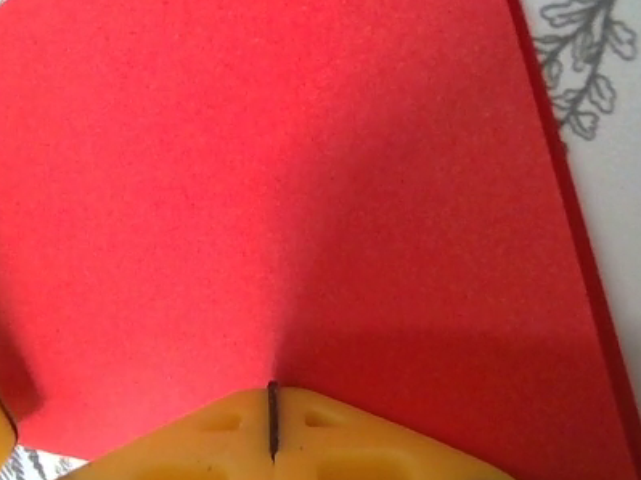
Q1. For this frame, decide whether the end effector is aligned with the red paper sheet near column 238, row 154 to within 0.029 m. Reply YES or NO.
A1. NO

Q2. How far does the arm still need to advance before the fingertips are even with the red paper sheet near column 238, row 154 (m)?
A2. around 0.009 m

